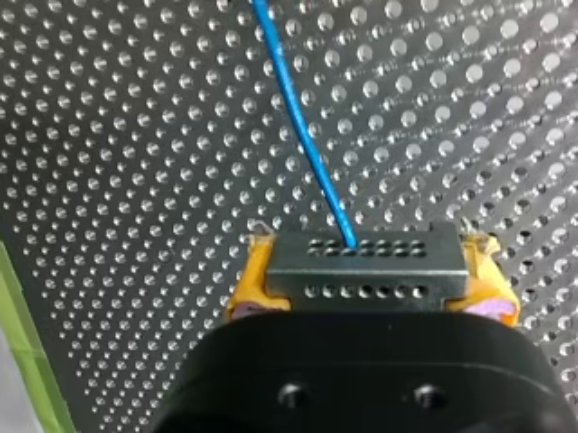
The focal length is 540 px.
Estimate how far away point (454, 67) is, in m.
0.303
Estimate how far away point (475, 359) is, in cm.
7.9
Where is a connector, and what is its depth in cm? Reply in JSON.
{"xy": [363, 267], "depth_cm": 11.0}
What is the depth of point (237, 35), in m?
0.330
